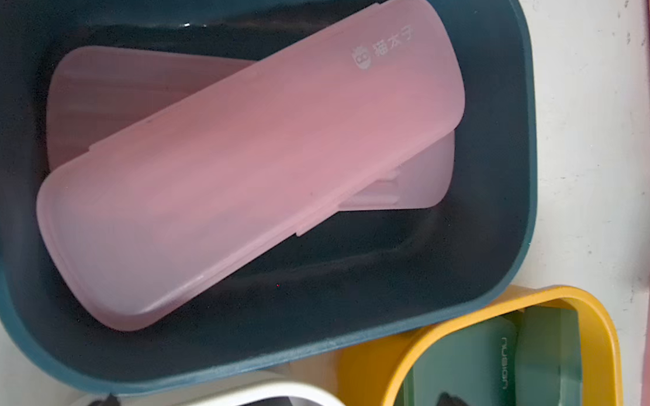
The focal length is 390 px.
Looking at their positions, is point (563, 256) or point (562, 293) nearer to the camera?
point (562, 293)

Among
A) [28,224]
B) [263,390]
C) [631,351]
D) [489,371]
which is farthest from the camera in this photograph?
[631,351]

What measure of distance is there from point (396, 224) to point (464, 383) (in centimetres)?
9.1

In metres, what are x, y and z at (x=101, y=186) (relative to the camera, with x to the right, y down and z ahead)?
(-0.094, -0.007, 0.155)

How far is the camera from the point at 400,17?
210 millimetres

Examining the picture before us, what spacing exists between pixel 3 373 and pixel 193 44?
0.179 metres

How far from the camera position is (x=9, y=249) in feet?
0.409

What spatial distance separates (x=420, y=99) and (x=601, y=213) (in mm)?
222

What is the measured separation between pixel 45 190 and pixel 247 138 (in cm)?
8.7

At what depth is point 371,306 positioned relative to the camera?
203 mm

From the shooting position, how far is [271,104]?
18.5cm

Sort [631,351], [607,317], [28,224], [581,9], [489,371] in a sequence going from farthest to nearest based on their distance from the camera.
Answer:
1. [631,351]
2. [581,9]
3. [607,317]
4. [489,371]
5. [28,224]

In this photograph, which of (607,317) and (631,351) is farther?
(631,351)

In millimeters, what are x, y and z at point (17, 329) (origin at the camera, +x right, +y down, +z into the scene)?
(-105, 40, 123)

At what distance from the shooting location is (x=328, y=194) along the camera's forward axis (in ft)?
0.656

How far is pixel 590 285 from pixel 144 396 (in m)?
0.344

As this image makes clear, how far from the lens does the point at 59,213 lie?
14.9 centimetres

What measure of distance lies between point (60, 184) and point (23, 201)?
0.015 m

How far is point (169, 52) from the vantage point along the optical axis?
19.0 centimetres

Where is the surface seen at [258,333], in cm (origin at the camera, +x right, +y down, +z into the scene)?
(-3.1, 5.6, 17.9)

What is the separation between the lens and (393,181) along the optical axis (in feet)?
0.776

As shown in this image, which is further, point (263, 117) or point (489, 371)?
point (489, 371)

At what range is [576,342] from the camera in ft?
0.721
